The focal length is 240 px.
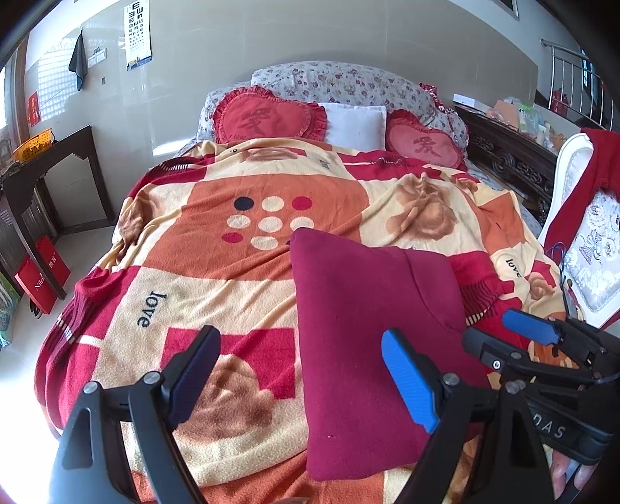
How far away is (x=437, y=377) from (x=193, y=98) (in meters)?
1.482

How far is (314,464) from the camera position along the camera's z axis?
5.21 inches

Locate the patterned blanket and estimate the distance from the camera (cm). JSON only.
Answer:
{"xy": [216, 271], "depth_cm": 30.4}

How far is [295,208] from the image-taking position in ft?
1.276

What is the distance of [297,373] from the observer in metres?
0.221

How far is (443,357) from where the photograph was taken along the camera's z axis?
168 mm

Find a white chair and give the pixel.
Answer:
[585,232]

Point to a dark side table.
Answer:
[59,152]

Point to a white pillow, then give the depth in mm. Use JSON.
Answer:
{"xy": [354, 126], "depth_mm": 777}

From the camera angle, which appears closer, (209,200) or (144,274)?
(144,274)

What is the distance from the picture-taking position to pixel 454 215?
0.374 metres

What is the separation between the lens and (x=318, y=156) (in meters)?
0.538

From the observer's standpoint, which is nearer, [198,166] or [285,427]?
[285,427]

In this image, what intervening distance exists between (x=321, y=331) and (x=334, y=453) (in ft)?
0.335

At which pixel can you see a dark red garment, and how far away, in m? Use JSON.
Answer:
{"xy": [367, 349], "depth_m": 0.180}

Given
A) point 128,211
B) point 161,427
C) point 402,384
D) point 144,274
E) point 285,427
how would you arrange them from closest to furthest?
point 161,427 < point 402,384 < point 285,427 < point 144,274 < point 128,211

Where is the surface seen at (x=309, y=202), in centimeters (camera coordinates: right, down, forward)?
(1.7, -10.6, 39.2)

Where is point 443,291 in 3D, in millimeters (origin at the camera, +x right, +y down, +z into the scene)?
(158, 29, 225)

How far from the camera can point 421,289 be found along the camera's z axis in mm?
228

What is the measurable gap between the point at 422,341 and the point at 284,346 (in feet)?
0.463

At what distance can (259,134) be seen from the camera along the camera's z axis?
73.4 cm

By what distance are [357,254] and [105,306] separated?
1.084 feet
